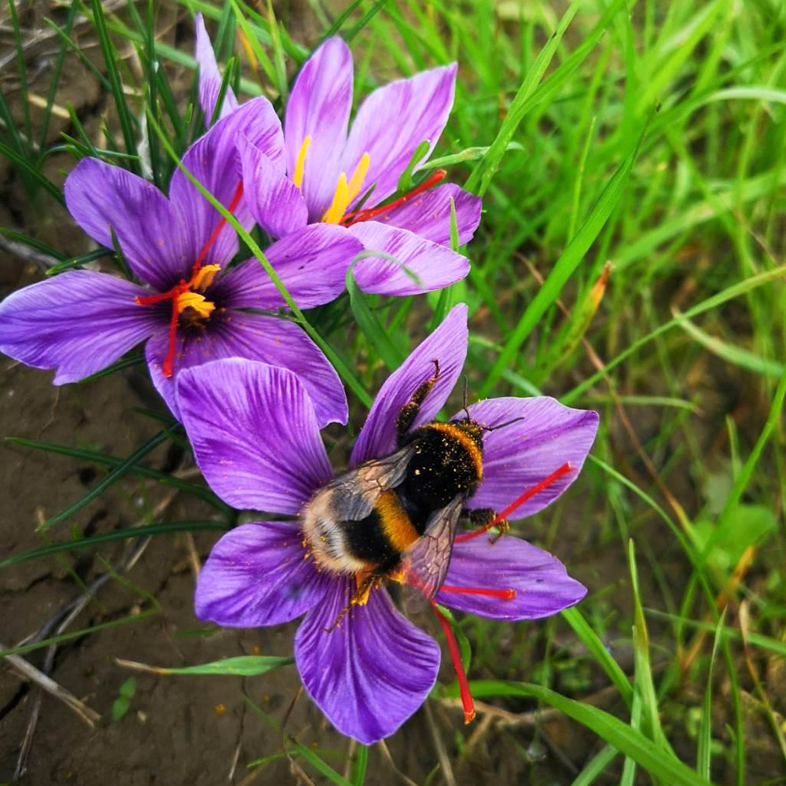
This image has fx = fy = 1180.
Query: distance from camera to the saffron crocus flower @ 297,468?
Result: about 14.4 centimeters
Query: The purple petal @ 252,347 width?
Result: about 1.6 centimeters
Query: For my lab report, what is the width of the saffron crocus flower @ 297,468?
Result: about 5.3 centimeters
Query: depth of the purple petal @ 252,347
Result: about 14.7 centimeters
